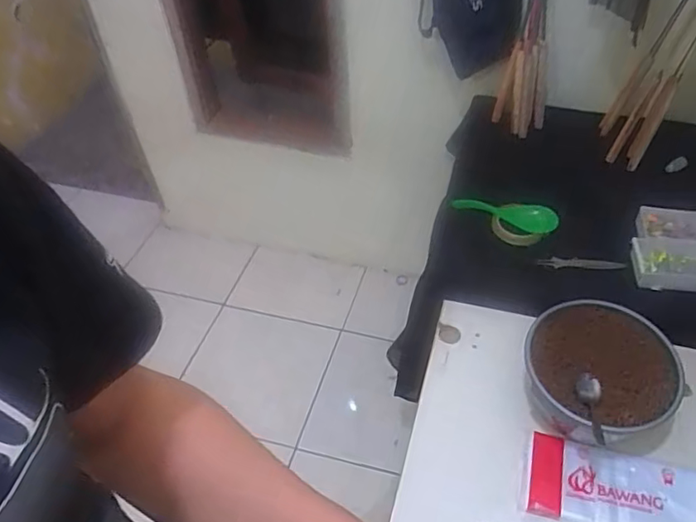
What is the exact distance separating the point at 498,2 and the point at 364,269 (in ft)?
3.161

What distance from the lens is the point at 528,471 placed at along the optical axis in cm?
70.7

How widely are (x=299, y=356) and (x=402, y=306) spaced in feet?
1.180

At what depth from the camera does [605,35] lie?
1.164 metres

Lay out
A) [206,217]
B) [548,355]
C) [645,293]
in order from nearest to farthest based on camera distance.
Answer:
[548,355] < [645,293] < [206,217]

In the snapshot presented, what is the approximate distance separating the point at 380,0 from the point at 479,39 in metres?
0.276

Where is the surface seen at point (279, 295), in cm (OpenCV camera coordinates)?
(-22.3, 11.3, 185.9)

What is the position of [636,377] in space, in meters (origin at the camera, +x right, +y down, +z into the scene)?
(0.382, 0.154, 0.708)

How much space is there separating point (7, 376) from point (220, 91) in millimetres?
1688

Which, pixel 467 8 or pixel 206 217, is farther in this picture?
pixel 206 217

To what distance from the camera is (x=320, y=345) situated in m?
1.758

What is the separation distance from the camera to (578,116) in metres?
1.307

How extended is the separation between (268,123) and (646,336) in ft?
4.477

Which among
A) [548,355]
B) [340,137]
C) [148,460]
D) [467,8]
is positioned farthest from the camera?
[340,137]

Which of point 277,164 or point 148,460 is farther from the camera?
point 277,164

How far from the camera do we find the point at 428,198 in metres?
1.656

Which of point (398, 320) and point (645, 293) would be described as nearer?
point (645, 293)

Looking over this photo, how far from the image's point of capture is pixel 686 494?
66.5cm

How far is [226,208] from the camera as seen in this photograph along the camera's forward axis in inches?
76.25

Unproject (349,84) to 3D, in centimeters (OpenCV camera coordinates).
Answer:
(0.5, -50.1, 158.4)

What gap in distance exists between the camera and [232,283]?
188.4 cm

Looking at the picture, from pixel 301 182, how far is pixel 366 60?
491 mm

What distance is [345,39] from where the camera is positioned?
150.3 cm
